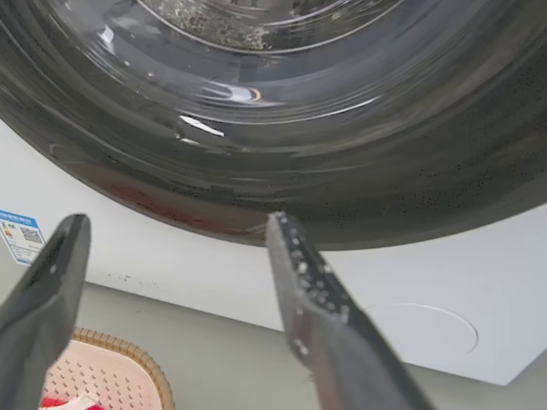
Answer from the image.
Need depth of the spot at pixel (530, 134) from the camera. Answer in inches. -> 10.4 inches
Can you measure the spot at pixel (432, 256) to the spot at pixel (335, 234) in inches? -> 4.6 inches
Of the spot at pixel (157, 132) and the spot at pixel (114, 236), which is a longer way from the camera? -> The spot at pixel (114, 236)
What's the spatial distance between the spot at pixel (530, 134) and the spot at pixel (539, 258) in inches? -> 6.7 inches
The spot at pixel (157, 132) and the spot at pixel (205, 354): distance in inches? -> 12.8 inches
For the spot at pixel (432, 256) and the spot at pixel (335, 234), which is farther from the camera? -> The spot at pixel (432, 256)
